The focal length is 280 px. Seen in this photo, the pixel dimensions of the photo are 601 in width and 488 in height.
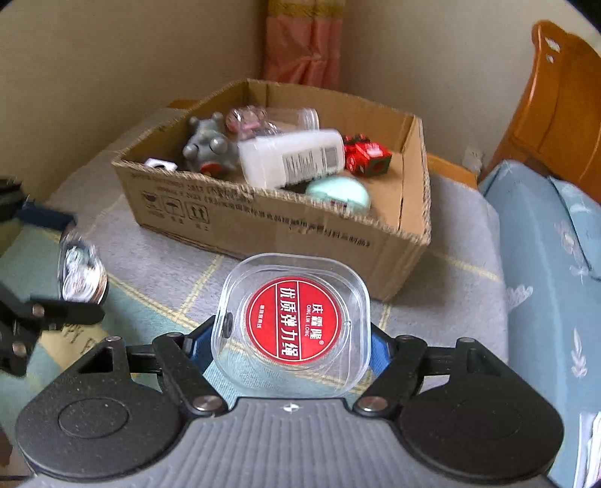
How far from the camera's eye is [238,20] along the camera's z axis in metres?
0.56

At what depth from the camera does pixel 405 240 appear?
0.16m

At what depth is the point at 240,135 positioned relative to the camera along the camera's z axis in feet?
1.09

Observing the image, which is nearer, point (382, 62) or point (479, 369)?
point (479, 369)

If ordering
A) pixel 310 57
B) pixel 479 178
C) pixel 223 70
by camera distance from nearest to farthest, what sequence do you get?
pixel 223 70, pixel 310 57, pixel 479 178

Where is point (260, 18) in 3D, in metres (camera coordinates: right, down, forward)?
(-0.093, -0.753, 0.633)

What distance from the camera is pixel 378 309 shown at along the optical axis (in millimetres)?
219

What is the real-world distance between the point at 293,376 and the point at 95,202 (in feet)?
1.01

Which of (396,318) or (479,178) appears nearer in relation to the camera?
(396,318)

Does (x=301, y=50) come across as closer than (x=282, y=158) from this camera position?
No

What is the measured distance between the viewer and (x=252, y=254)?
0.22m

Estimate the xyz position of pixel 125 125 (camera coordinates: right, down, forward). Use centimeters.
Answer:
(-31.5, -25.1, 42.2)

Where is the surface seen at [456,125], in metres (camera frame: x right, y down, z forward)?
(0.683, -0.545, 0.912)

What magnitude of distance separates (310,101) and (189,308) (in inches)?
12.15

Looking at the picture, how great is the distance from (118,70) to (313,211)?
1.540 feet

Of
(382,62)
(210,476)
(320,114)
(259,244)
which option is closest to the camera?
(210,476)

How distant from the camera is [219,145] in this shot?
0.25 metres

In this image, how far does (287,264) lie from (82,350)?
190 mm

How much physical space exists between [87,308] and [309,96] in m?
0.36

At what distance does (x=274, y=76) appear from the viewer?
767 millimetres

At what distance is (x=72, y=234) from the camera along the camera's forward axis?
16.1cm

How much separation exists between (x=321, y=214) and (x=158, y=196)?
134mm

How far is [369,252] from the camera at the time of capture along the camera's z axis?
0.18m
